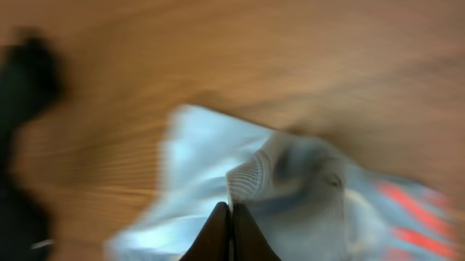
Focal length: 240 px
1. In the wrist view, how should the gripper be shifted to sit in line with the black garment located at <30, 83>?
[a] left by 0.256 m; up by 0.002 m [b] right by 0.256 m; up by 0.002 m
a
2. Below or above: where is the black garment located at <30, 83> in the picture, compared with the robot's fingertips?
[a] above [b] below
a
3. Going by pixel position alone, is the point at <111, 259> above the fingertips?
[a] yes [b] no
b
